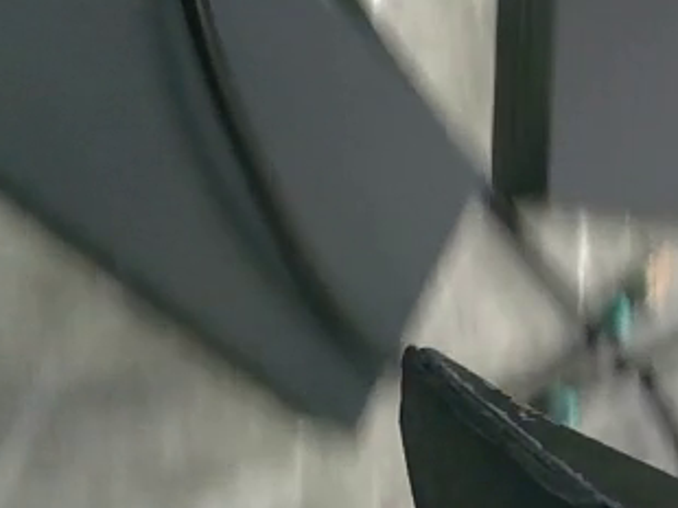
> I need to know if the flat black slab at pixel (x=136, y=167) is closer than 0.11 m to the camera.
No.
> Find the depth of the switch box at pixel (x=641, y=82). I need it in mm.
335
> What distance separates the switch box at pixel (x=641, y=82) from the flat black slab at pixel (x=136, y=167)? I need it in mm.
211
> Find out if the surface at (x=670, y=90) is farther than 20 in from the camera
No.
